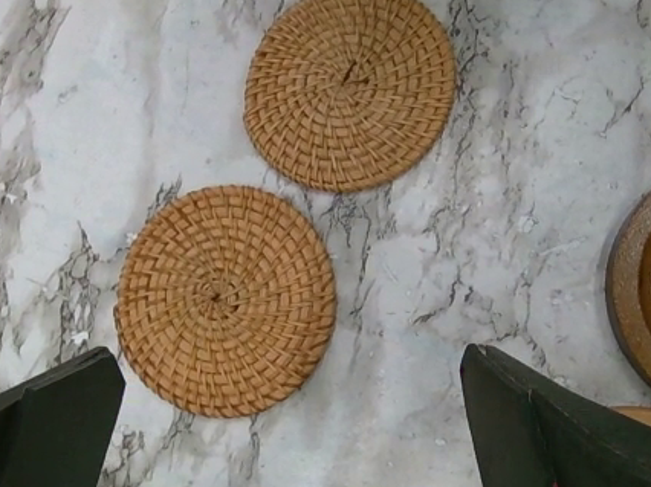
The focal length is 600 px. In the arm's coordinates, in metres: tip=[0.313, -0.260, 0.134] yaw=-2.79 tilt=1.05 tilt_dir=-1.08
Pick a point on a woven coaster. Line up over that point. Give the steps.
Woven coaster: at (352, 72)
Spot straight below the gripper: (367, 369)
Error right in the image: about -0.003 m
Error up in the image: about 0.134 m
Image right, in the arm's axes = (cos(yaw), sin(yaw)) = (cos(-2.79), sin(-2.79)) = (-0.939, -0.344)
Image up, in the arm's axes = (-sin(yaw), cos(yaw)) = (0.344, -0.939)
Move = error right * image right + error up * image up = -0.003 * (-0.939, -0.344) + 0.134 * (0.344, -0.939) = (0.049, -0.125) m
Goal = tip + move = (0.313, -0.260) + (0.049, -0.125) = (0.362, -0.385) m
Distance to move = sqrt(0.049^2 + (-0.125)^2) = 0.134 m
Lined up to begin with (within 0.02 m)? 0.134 >= 0.02, so no
